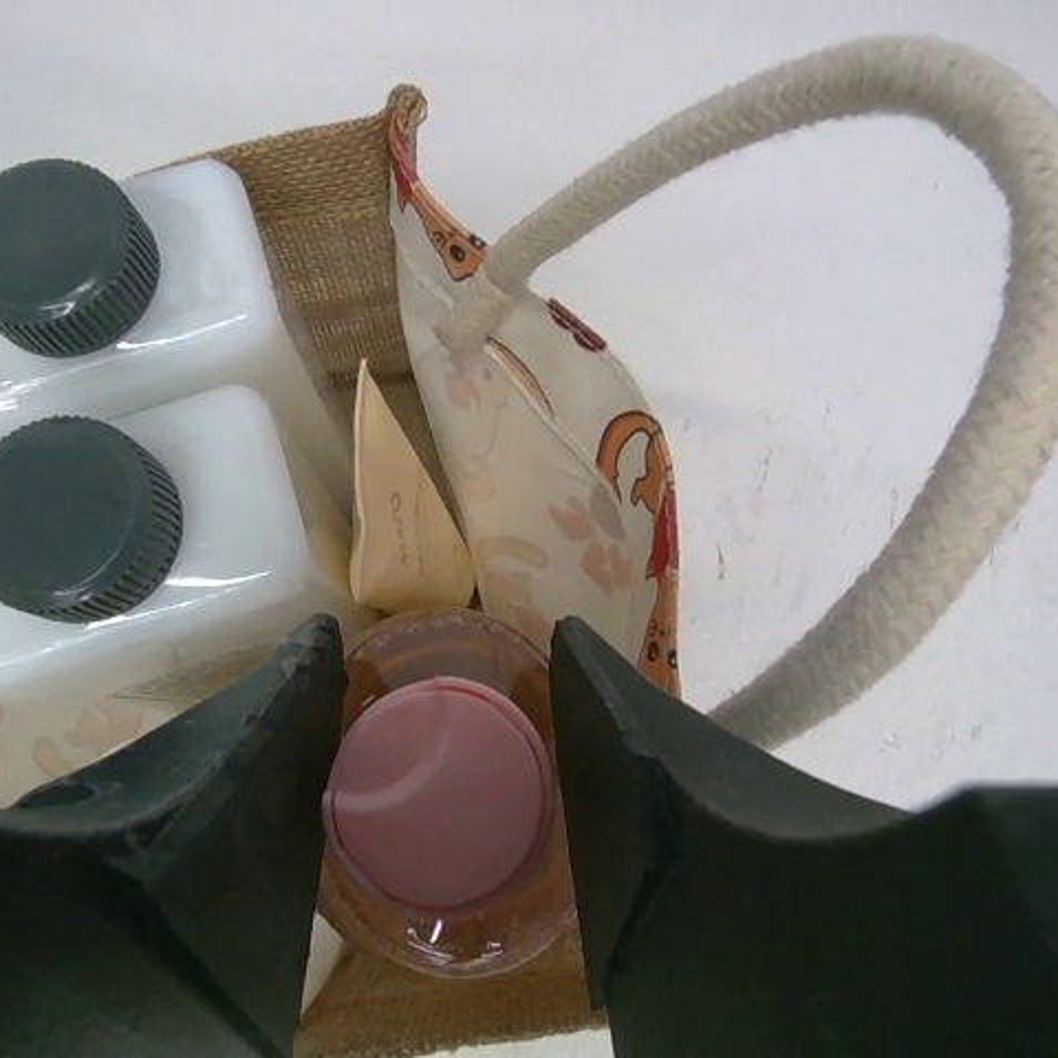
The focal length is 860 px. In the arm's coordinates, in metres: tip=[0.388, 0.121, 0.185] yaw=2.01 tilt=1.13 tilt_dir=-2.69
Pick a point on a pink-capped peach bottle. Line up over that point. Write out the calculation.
Pink-capped peach bottle: pixel (448, 882)
Going straight down, the gripper lands at: (447, 636)
Gap right in the image: about 0.002 m
Gap up in the image: about -0.036 m
Image right, in the arm's axes = (cos(yaw), sin(yaw)) = (cos(2.01), sin(2.01)) = (-0.425, 0.905)
Image up, in the arm's axes = (-sin(yaw), cos(yaw)) = (-0.905, -0.425)
Move = gap right * image right + gap up * image up = 0.002 * (-0.425, 0.905) + (-0.036) * (-0.905, -0.425) = (0.032, 0.017) m
New position = tip + move = (0.388, 0.121) + (0.032, 0.017) = (0.420, 0.138) m
Length of the move = sqrt(0.032^2 + 0.017^2) = 0.036 m
Lined up to begin with (within 0.02 m)? 0.036 >= 0.02, so no
